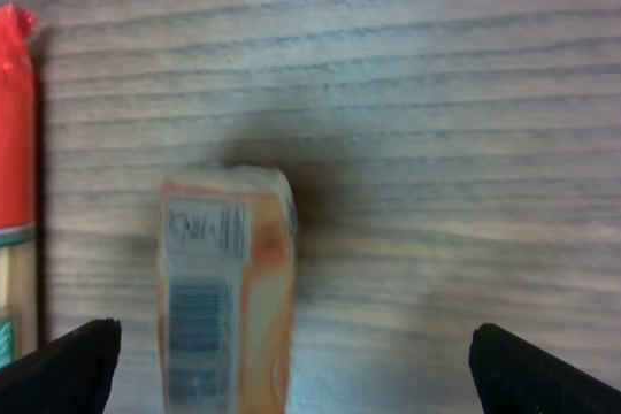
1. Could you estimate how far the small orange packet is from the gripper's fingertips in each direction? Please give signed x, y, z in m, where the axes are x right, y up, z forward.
-0.013, 0.030, -0.023
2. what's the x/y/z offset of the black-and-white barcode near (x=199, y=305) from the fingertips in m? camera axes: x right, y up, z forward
-0.018, 0.016, -0.023
